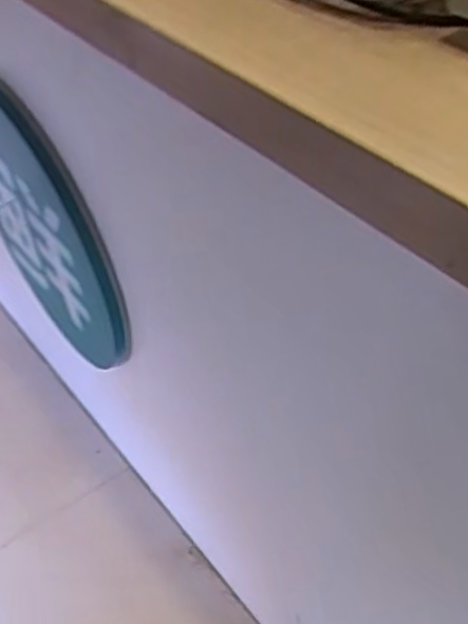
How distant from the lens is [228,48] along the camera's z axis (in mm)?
392

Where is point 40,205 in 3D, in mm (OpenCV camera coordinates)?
(-224, -119, 855)

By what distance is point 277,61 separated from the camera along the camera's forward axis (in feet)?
1.230

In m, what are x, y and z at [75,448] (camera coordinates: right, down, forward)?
(-0.277, 0.239, 1.238)

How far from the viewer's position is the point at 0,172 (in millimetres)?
919

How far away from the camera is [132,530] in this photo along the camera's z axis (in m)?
1.143

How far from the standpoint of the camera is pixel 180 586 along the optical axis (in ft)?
3.520

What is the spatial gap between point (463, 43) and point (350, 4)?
71 mm

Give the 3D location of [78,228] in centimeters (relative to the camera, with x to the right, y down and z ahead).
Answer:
(-16.9, -8.6, 80.1)

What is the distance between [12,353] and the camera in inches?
54.93

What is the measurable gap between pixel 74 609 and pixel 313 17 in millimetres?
948

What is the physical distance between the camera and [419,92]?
33.8 cm

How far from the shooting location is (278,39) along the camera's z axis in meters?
0.390

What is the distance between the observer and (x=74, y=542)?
1.145 m

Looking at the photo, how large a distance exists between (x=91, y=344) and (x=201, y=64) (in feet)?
2.019
